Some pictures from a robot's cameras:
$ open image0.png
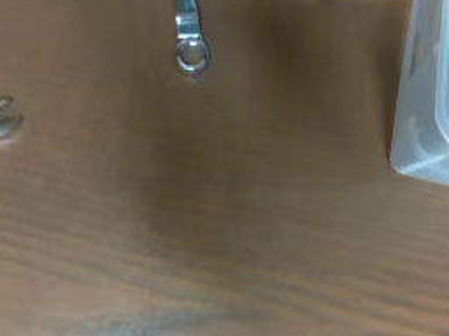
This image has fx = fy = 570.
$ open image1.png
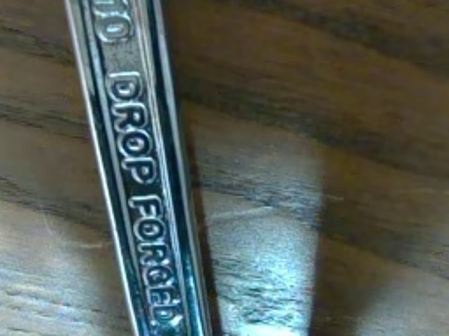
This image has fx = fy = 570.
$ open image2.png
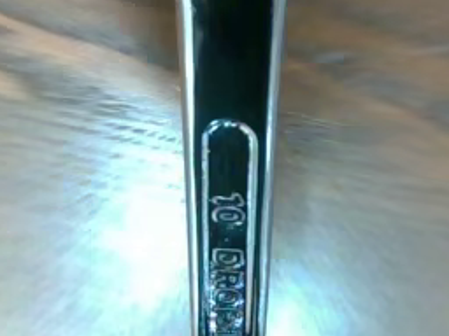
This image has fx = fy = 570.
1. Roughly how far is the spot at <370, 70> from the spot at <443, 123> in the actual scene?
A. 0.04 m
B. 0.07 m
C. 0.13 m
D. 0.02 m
D. 0.02 m
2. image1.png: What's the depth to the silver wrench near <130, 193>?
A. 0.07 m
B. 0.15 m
A. 0.07 m
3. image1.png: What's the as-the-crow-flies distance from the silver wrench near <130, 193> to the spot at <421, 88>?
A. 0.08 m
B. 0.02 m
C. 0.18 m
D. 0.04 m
D. 0.04 m
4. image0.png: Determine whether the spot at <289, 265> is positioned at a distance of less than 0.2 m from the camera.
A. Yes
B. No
B. No
